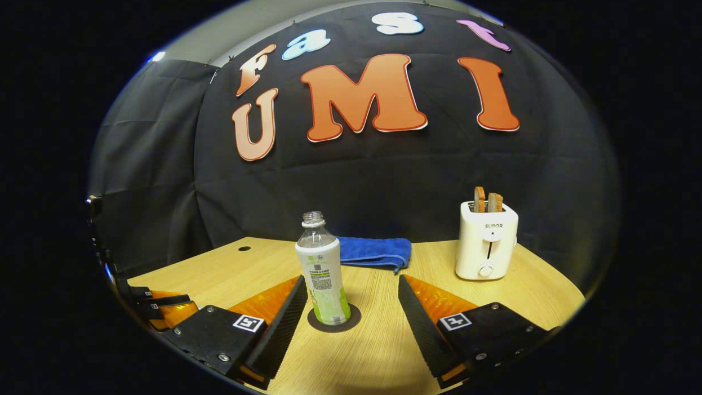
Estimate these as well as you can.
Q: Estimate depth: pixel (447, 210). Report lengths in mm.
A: 435 mm.
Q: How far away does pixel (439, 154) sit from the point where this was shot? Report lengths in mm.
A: 403 mm.
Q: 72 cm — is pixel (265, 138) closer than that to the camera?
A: Yep.
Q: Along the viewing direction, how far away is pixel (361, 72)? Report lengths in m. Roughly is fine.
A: 0.41 m.
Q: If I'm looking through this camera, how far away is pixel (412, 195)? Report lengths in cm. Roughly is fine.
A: 45 cm.
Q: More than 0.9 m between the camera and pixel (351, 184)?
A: Nope.
